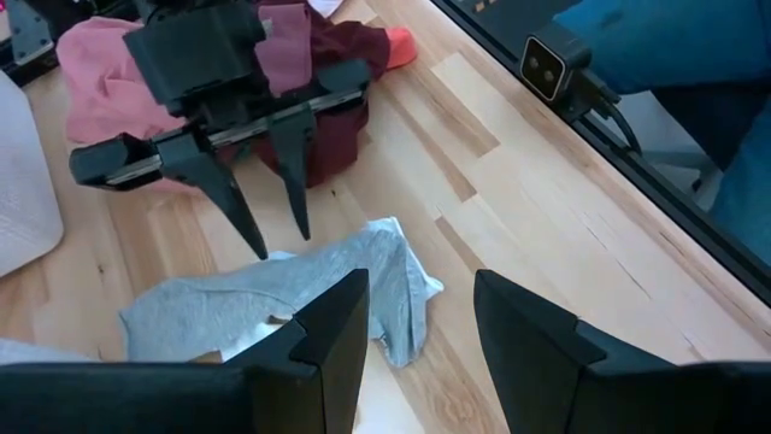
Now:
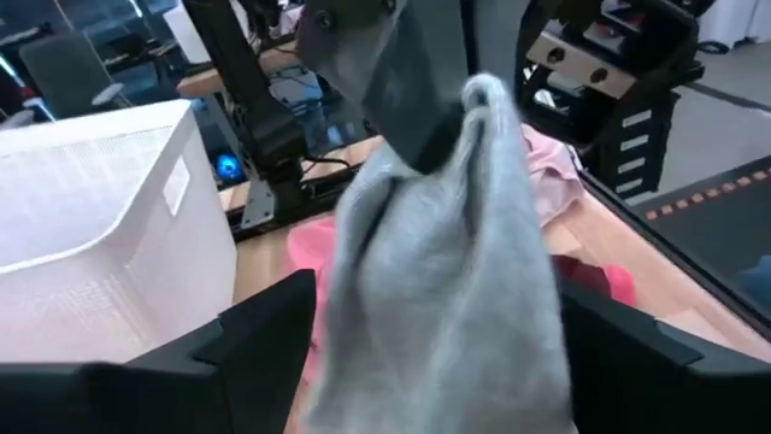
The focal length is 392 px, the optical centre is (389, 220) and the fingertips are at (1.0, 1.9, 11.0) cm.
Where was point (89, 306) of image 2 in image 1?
out of view
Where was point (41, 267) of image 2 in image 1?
out of view
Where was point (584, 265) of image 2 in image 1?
[366, 27]
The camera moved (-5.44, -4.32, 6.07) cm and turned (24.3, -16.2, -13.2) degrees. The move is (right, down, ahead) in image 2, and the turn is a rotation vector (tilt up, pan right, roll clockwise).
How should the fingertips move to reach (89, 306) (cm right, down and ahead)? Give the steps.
In image 1: out of view, so can't triangulate
Depth ≈ 24.9 cm
Right of the camera ≈ -19.3 cm
Down from the camera ≈ 5.6 cm
From the fingertips = (right, down, depth) − fingertips = (-19.3, 5.6, 24.9) − (1.0, 1.9, 11.0) = (-20.3, 3.7, 13.9) cm
Would closing now pinch that exact spot? no
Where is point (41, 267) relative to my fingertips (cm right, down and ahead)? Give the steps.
In image 1: out of view, so can't triangulate
Depth ≈ 22.2 cm
Right of the camera ≈ -20.0 cm
Down from the camera ≈ 2.7 cm
From the fingertips = (right, down, depth) − fingertips = (-20.0, 2.7, 22.2) − (1.0, 1.9, 11.0) = (-21.0, 0.8, 11.2) cm
Would closing now pinch that exact spot? no
